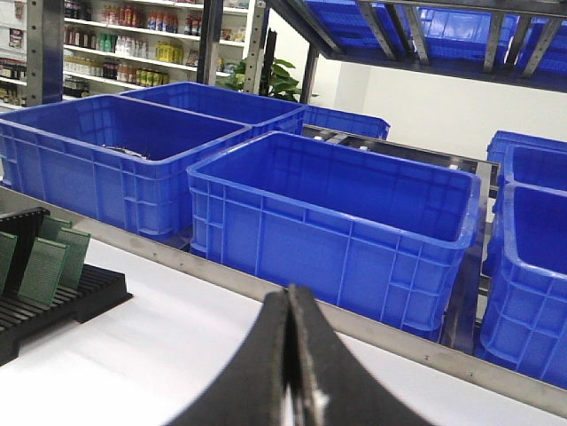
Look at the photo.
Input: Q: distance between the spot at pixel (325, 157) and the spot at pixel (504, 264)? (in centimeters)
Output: roughly 44.1 centimetres
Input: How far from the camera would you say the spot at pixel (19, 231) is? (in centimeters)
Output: roughly 63.9 centimetres
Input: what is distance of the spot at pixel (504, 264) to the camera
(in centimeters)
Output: roughly 54.4 centimetres
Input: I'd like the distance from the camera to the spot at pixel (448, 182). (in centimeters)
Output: roughly 81.7 centimetres
